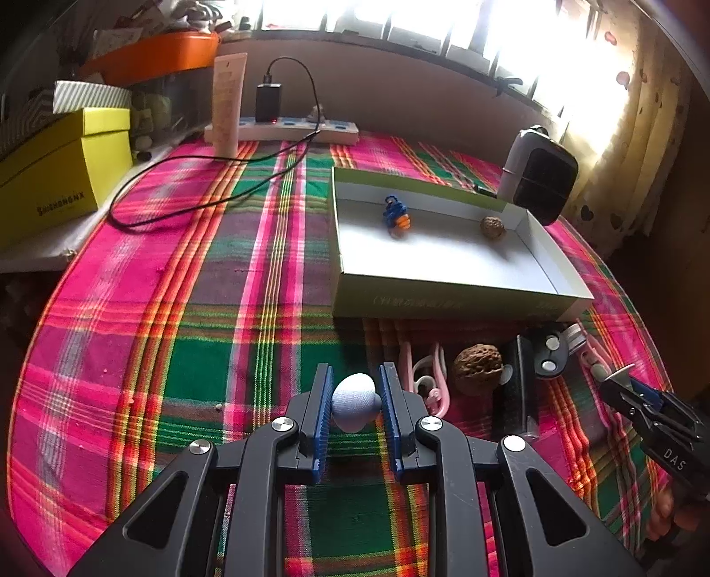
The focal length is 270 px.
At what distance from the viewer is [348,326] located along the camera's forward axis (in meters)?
0.162

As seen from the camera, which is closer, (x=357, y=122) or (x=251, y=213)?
(x=251, y=213)

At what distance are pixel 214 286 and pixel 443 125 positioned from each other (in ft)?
2.058

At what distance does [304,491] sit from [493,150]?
2.558ft

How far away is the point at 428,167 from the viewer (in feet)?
1.283

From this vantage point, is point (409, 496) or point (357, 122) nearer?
point (409, 496)

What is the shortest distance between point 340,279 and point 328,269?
0.053 m

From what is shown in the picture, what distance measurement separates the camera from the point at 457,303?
16.4 cm

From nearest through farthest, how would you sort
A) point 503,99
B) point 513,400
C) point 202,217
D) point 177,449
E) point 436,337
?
point 177,449, point 513,400, point 436,337, point 202,217, point 503,99

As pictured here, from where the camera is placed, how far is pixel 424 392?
13.5cm

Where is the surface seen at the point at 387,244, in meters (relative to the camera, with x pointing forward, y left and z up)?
(0.221, -0.027, 0.047)

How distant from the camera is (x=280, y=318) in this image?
0.157 metres

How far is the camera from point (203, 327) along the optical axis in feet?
0.467

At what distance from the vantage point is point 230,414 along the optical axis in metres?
0.115

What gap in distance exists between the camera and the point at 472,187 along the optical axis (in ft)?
1.240

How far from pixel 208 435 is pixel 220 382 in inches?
1.14

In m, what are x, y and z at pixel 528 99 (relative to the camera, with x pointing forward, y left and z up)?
(0.465, -0.460, 0.537)

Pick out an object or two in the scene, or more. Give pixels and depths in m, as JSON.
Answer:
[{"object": "box", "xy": [444, 306], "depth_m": 0.166}]
